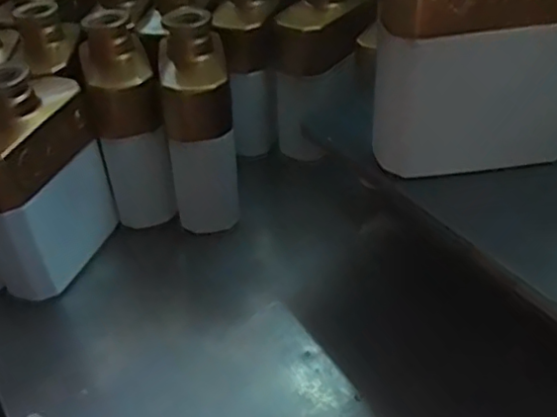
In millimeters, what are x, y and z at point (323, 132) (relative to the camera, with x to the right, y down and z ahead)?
(40, -69, 588)

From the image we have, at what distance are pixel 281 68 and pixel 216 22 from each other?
6.8 cm

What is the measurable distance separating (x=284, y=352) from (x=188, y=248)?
0.430 ft

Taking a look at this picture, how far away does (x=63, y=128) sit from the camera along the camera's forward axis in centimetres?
44.3

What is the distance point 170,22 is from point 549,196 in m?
0.27

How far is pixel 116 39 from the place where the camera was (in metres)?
0.46

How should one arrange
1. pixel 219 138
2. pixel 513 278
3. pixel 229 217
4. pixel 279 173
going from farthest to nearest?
pixel 279 173, pixel 229 217, pixel 219 138, pixel 513 278

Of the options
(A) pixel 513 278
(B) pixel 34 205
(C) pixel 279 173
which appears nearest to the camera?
(A) pixel 513 278

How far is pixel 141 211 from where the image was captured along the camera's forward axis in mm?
535

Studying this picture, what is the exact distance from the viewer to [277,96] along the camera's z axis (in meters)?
0.57

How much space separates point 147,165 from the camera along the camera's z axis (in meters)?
0.51

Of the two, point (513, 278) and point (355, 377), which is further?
point (355, 377)

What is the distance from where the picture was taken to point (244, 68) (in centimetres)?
54.8

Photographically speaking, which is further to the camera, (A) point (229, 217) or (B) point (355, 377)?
(A) point (229, 217)

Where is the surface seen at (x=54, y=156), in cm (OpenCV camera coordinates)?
(-15.5, -3.6, 44.1)

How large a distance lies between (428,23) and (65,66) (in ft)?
0.94

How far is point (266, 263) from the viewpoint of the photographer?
53.4cm

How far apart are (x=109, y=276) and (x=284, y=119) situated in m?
0.21

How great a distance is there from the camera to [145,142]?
500 mm

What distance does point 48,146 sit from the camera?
435 millimetres

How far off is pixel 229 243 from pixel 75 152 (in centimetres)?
15.1

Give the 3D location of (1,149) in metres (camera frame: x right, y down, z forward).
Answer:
(-0.172, -0.037, 0.392)

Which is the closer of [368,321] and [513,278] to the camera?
[513,278]
